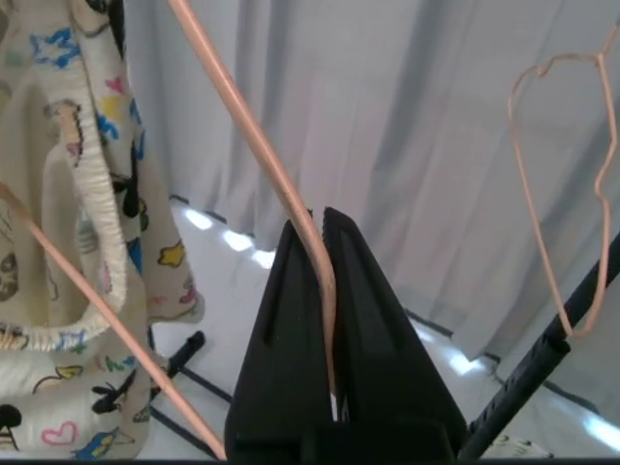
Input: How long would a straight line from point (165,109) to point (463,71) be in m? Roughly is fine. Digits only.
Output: 1.1
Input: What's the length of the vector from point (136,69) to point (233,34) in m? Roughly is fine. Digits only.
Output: 0.5
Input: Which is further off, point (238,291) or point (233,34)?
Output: point (238,291)
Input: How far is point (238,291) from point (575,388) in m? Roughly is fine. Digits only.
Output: 1.1
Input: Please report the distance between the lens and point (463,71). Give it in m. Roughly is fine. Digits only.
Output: 0.9
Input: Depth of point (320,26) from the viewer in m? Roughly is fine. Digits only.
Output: 1.0
